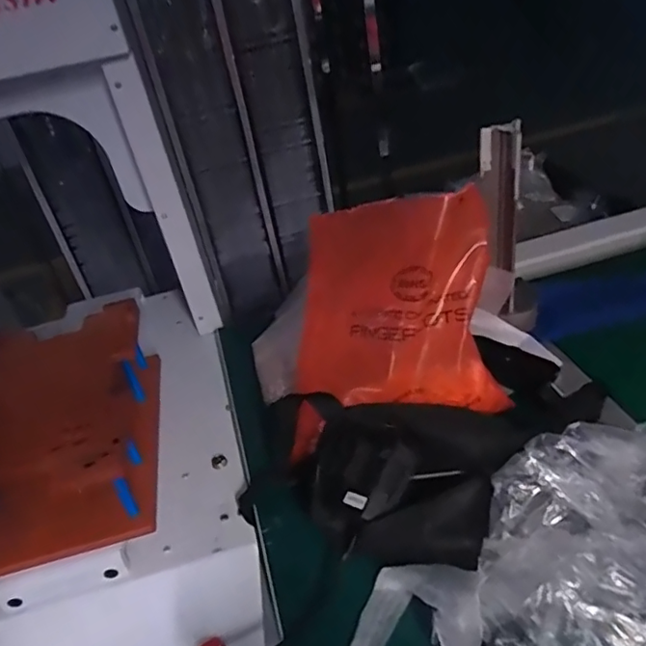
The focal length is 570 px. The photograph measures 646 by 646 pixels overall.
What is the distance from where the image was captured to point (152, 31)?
3.357 ft

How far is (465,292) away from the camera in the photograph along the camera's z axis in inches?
21.67

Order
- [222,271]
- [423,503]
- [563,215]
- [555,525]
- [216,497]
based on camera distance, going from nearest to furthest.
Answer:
[555,525], [423,503], [216,497], [563,215], [222,271]

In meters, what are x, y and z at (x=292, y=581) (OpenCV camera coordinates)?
(-0.026, 0.223, 0.496)

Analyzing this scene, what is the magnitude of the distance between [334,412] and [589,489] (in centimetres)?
21.4

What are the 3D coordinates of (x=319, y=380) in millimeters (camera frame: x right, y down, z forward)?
(-4, 66, 659)

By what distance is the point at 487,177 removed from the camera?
1.995ft

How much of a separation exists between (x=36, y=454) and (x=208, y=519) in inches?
7.17

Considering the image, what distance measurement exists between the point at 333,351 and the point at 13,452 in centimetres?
32.7

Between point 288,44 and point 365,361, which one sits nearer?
point 365,361

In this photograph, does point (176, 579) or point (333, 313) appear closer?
point (176, 579)

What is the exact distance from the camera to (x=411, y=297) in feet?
1.72

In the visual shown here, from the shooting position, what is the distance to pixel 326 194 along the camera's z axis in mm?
1495

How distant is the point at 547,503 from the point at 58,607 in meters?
0.44

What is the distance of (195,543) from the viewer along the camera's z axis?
1.852ft

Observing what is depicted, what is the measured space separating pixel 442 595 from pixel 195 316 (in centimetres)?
51.8

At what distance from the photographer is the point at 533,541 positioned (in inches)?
16.90

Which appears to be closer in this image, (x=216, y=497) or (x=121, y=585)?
(x=121, y=585)

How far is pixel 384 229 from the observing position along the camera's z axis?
1.837 ft

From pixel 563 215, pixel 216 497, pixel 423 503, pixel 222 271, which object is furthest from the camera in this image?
pixel 222 271

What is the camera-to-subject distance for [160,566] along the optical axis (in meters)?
0.55

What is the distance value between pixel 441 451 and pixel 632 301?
374 millimetres

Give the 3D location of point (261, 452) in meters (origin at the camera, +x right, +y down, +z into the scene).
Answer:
(-0.068, 0.144, 0.637)
